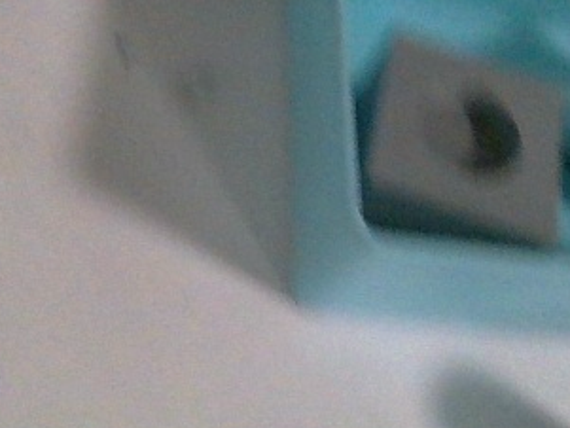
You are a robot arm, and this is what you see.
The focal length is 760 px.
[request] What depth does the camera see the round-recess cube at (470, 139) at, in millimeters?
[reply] It's 380 mm away.
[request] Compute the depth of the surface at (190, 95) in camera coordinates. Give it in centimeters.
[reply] Looks like 44.5 cm.
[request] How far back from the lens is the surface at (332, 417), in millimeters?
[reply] Somewhere near 371 mm.
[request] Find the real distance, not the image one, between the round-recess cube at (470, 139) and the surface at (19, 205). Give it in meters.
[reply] About 0.229 m apart.
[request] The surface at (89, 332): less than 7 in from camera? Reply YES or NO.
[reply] NO
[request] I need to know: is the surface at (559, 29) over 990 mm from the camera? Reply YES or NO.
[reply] NO
